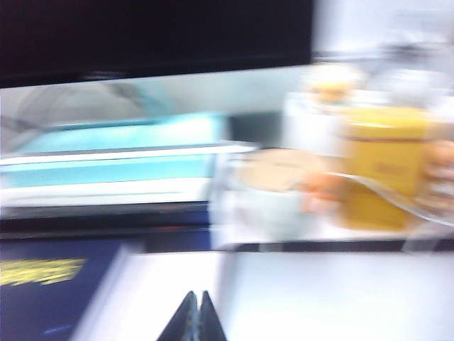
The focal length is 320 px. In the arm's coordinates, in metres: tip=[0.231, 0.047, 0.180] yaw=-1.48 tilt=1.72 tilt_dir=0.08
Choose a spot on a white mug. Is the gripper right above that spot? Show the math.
White mug: at (274, 195)
Going straight down, the gripper lands: below the picture
Error right in the picture ≈ 0.041 m
Error up in the picture ≈ 0.220 m
Picture right, in the arm's axes = (cos(yaw), sin(yaw)) = (cos(-1.48), sin(-1.48)) = (0.091, -0.996)
Picture up, in the arm's axes = (-sin(yaw), cos(yaw)) = (0.996, 0.091)
Move = error right * picture right + error up * picture up = 0.041 * (0.091, -0.996) + 0.220 * (0.996, 0.091) = (0.223, -0.021) m
Target = tip + move = (0.231, 0.047) + (0.223, -0.021) = (0.454, 0.026) m
Length of the move = sqrt(0.223^2 + (-0.021)^2) = 0.224 m
Lined up (within 0.02 m)? 0.224 >= 0.02, so no
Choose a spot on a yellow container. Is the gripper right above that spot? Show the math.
Yellow container: at (386, 166)
Going straight down, the gripper lands: below the picture
Error right in the picture ≈ 0.162 m
Error up in the picture ≈ 0.246 m
Picture right, in the arm's axes = (cos(yaw), sin(yaw)) = (cos(-1.48), sin(-1.48)) = (0.091, -0.996)
Picture up, in the arm's axes = (-sin(yaw), cos(yaw)) = (0.996, 0.091)
Move = error right * picture right + error up * picture up = 0.162 * (0.091, -0.996) + 0.246 * (0.996, 0.091) = (0.260, -0.139) m
Target = tip + move = (0.231, 0.047) + (0.260, -0.139) = (0.491, -0.092) m
Length of the move = sqrt(0.260^2 + (-0.139)^2) = 0.295 m
Lined up (within 0.02 m)? 0.295 >= 0.02, so no
